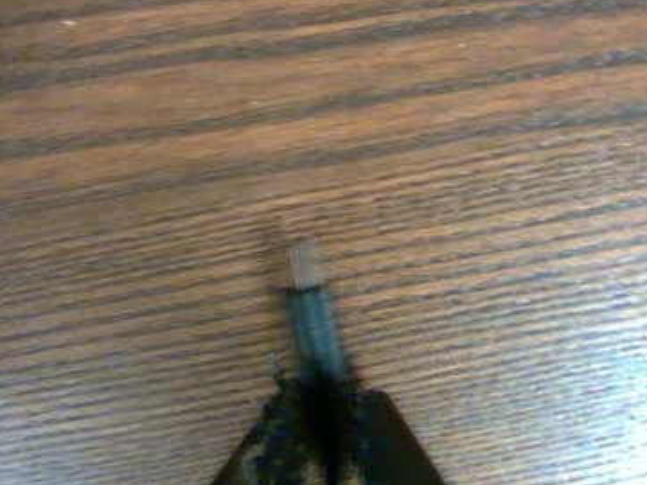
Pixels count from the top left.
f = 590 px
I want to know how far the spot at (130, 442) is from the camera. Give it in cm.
Roughly 10.1 cm.
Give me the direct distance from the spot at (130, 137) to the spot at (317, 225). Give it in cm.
Looks like 3.5 cm.
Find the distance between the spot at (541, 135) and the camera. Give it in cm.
Depth: 9.7 cm.
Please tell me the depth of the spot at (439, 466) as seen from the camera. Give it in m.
I'd estimate 0.100 m.
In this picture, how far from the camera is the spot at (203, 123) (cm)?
Around 9.8 cm.
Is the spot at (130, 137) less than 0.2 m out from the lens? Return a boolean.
true
